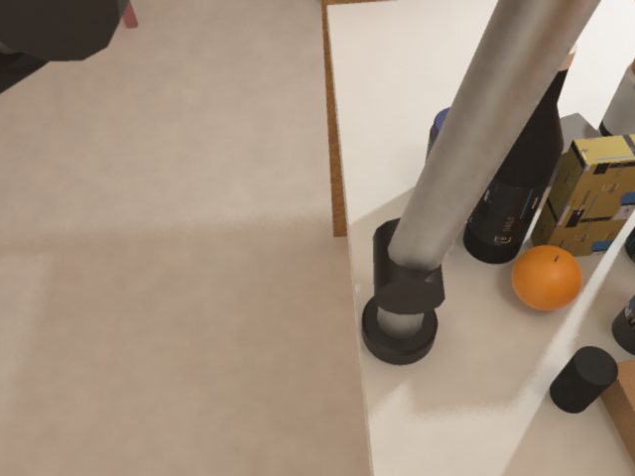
how far away is pixel (193, 227) from the camera in this shot
Use m. A rough figure will do. Tell me briefly.
=> Somewhere near 1.8m.
Please give distance of pixel (366, 196) from pixel (218, 151). Use m. A rough figure will do. Tell me briefly.
=> The distance is about 1.3m.
Would pixel (32, 325) be more than 0.9m from the camera in this shot? (Y/N)
=> Y
How far does the camera sit from pixel (224, 166) (m)? A rough figure will do. Tell me briefly.
=> 2.0m or so.
I need the actual distance from pixel (193, 227) to pixel (167, 168), not the on-screen one. Use m. A rough figure will do. Tell me briefly.
=> Somewhere around 0.3m.
Which lies at a shorter distance from the camera: pixel (153, 279) or pixel (366, 196)? Tell me briefly.
=> That would be pixel (366, 196).
